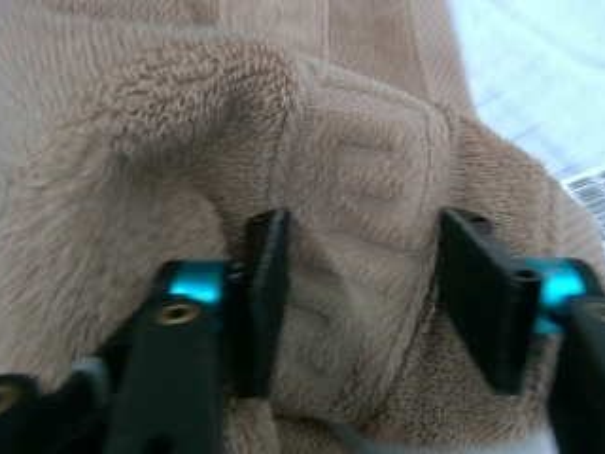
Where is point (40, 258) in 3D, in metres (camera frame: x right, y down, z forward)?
(-0.052, 0.006, 0.083)

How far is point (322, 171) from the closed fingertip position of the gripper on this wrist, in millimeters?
23

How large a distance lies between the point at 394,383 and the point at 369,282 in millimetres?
24

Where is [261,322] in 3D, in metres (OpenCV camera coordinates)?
(-0.007, 0.017, 0.074)

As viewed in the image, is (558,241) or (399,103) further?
(399,103)

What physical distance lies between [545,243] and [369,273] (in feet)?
0.135

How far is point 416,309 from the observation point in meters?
0.097

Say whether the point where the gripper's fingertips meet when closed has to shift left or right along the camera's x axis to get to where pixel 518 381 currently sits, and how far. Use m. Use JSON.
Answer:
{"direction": "right", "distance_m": 0.026}

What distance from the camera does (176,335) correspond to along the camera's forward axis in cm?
6.2

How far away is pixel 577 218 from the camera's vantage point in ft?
0.309

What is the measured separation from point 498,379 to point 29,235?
3.72 inches

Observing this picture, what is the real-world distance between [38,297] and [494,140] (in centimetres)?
11.3

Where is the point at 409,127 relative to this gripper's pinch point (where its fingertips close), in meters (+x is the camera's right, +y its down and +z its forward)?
(0.016, -0.034, 0.001)

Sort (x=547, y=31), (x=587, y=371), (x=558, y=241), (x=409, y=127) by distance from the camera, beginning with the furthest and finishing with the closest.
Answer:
(x=547, y=31), (x=409, y=127), (x=558, y=241), (x=587, y=371)

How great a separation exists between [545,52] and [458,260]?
0.113 m

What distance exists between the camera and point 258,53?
0.319ft

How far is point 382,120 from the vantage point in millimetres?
112

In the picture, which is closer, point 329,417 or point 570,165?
point 329,417

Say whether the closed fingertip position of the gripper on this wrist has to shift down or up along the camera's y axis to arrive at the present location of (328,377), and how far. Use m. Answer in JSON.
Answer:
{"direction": "down", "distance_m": 0.029}

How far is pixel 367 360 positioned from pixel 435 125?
67mm

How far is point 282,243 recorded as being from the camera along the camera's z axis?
92mm

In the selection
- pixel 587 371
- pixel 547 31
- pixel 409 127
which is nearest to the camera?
pixel 587 371

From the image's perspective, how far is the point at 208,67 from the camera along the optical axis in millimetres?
93

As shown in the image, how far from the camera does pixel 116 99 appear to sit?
87 millimetres

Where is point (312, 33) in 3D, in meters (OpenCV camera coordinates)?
(0.005, -0.081, 0.171)

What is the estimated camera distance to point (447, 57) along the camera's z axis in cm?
16.0

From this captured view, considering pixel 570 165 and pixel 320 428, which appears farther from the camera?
pixel 570 165
